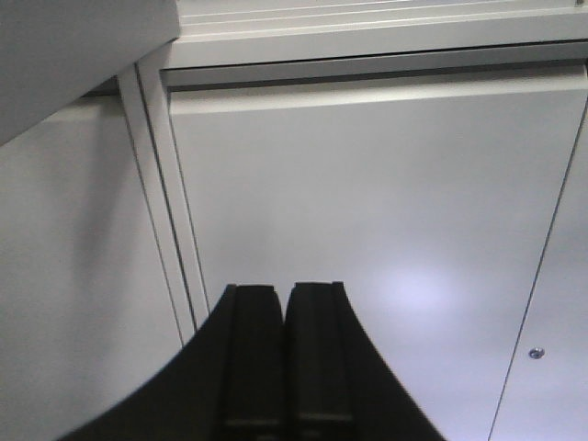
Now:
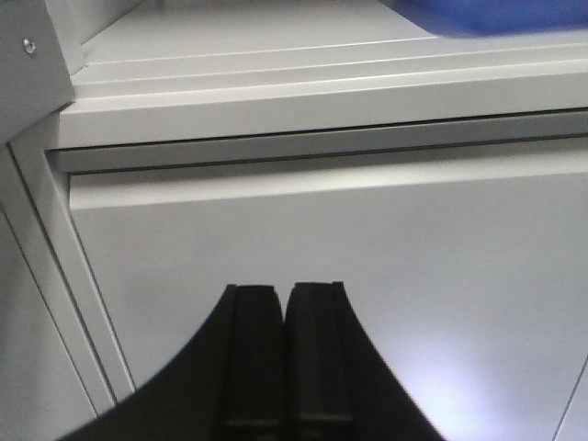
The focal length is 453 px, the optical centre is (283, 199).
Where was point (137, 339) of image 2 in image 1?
[206, 221]
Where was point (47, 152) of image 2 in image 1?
[160, 70]
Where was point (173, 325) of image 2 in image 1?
[233, 210]
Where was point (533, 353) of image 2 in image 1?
[501, 242]
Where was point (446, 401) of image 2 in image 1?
[435, 284]
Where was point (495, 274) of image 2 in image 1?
[468, 171]
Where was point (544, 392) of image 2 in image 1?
[512, 279]
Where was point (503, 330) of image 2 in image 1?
[476, 220]
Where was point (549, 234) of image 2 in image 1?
[506, 139]
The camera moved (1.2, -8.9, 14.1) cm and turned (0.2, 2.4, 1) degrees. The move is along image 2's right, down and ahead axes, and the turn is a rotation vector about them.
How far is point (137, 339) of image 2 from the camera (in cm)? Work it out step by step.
In image 1: (206, 221)
Lens distortion: small
With the camera's turn undone = (206, 221) rotated by (-0.2, -2.4, -1) degrees = (187, 224)
Parallax in y = 224 − 339 = -115 px
Pixels from centre = 224 − 199 = 25 px
Depth = (focal length × move down − pixels from centre × move ahead) ÷ parallax = (453 × (-8.9) − 25 × 14.1) ÷ (-115) = (-4031.7 − 352.5) ÷ (-115) = -4384.2 ÷ (-115) = 38.1 cm
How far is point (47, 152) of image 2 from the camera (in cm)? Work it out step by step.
In image 1: (160, 70)
Lens distortion: small
With the camera's turn undone = (160, 70) rotated by (-0.2, -2.4, -1) degrees = (137, 72)
Parallax in x = 137 − 47 = 90 px
Pixels from centre = 137 − 283 = -146 px
Depth = (focal length × move right − pixels from centre × move ahead) ÷ parallax = (453 × 1.2 − (-146) × 14.1) ÷ 90 = (543.6 − (-2058.6)) ÷ 90 = 2602.2 ÷ 90 = 28.9 cm
